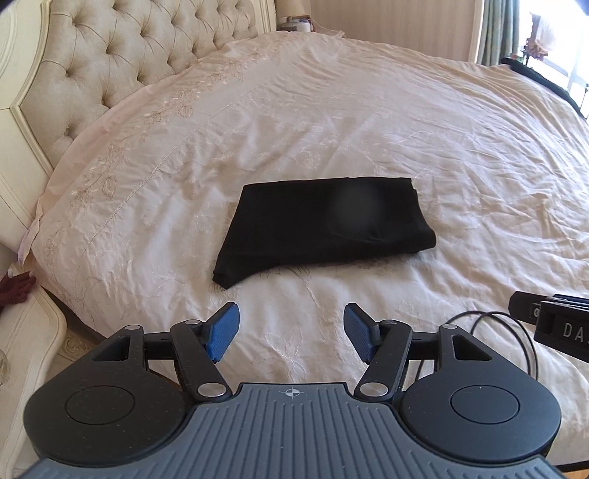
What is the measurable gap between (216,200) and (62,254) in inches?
13.42

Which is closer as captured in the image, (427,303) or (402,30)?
(427,303)

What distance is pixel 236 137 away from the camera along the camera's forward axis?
0.583 m

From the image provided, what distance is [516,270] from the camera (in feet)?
1.099

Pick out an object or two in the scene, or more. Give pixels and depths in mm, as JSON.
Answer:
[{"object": "folded black pants", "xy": [324, 224], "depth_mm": 400}]

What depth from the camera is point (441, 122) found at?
60.8 centimetres

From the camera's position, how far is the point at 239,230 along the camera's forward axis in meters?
0.407

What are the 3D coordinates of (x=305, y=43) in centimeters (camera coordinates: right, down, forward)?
(6.6, -90.5, 98.8)

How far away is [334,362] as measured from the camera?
28.0 cm

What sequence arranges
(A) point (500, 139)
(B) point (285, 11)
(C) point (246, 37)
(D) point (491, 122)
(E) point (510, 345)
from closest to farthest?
(E) point (510, 345)
(A) point (500, 139)
(D) point (491, 122)
(C) point (246, 37)
(B) point (285, 11)

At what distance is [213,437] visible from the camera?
0.145 ft

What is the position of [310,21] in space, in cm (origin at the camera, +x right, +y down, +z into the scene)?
(14.6, -167.6, 155.0)

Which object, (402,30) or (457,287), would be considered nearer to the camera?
(457,287)

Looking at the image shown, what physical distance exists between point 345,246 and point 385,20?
2.301m

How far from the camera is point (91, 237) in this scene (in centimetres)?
40.4

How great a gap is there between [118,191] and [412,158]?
0.611m

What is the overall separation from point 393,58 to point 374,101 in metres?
0.614

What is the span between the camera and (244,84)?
709 mm
